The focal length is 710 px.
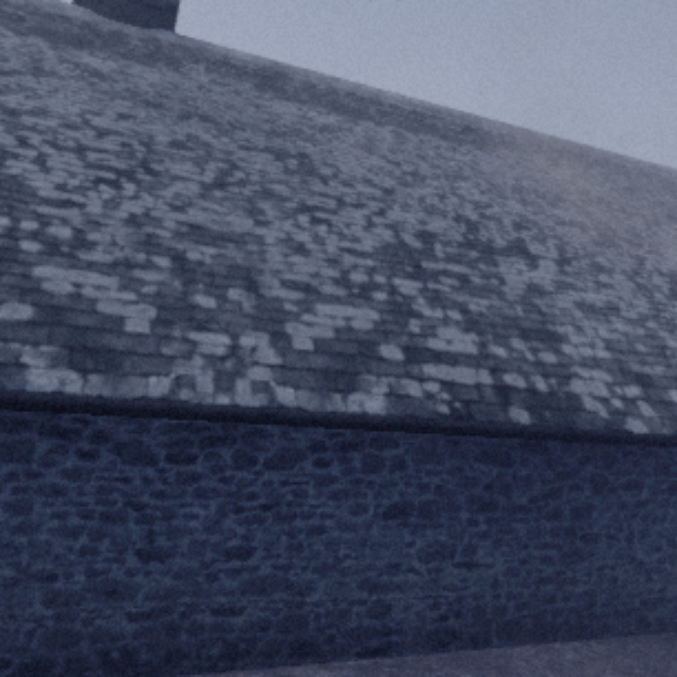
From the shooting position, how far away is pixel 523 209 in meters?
14.0

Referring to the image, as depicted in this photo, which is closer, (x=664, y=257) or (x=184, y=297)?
(x=184, y=297)

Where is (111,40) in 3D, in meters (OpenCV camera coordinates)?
(-4.26, -5.69, 13.39)

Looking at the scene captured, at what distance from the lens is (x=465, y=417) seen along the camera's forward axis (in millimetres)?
9333

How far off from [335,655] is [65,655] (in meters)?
2.94

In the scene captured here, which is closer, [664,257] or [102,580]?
[102,580]

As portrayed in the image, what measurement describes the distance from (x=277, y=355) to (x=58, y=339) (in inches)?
95.4

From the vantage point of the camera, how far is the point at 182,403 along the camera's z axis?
816 centimetres

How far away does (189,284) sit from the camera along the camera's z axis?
374 inches

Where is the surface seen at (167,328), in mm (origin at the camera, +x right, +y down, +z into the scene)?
(-1980, -184, 8841)

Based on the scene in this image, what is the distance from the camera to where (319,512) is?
8.96 metres

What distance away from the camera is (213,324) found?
9.13 m

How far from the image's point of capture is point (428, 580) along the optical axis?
374 inches

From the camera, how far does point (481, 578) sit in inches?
384

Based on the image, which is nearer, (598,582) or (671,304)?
(598,582)

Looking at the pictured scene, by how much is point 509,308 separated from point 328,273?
304 cm

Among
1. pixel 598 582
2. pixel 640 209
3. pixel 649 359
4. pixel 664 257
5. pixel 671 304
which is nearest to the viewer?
pixel 598 582

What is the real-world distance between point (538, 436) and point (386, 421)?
228 cm

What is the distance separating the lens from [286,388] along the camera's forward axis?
28.7 feet

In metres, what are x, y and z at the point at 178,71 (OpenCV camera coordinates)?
(-3.06, -5.19, 13.57)

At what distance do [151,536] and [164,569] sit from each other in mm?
400

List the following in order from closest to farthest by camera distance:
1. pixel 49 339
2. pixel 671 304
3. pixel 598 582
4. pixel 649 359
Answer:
pixel 49 339 < pixel 598 582 < pixel 649 359 < pixel 671 304

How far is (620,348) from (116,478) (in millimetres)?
7864
